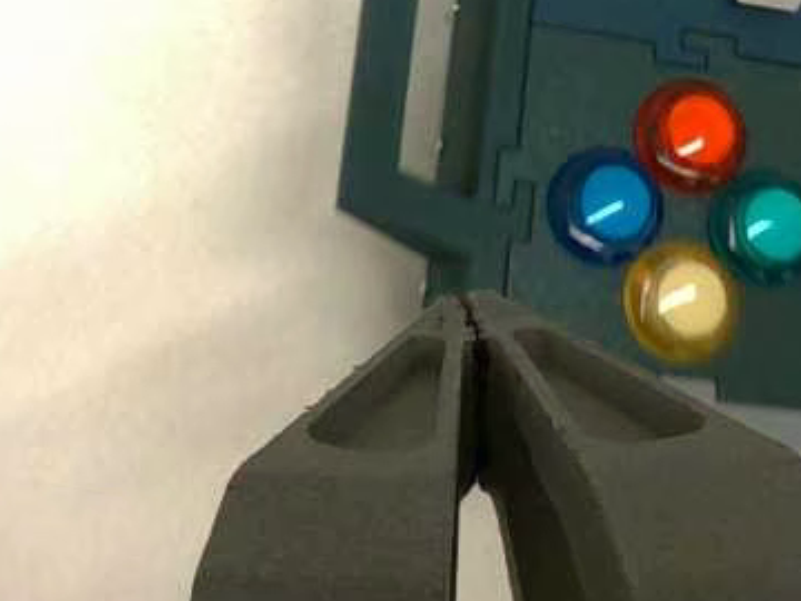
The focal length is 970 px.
(1) Assess: is the red button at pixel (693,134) narrow enough for a finger spread of 0.013m? (Y/N)
Solution: N
(2) With the wrist camera held in place, toward which side should the red button be moved to centre it horizontally in the image?
Solution: left
